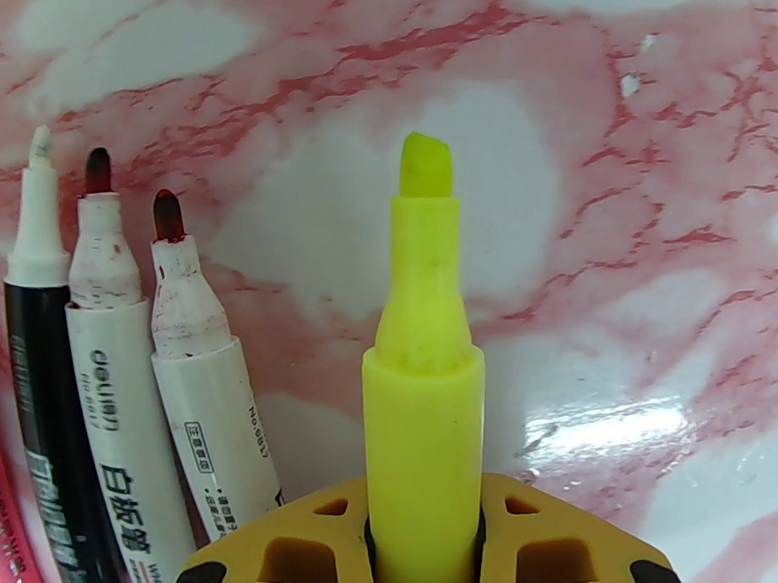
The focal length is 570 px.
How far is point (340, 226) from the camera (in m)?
0.094
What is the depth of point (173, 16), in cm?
9.0
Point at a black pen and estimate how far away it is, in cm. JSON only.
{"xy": [36, 283], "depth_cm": 7.7}
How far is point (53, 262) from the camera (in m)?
0.080
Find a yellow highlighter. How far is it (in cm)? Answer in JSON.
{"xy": [423, 375], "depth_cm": 6.4}
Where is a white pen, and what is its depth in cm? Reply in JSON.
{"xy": [107, 312], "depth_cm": 8.2}
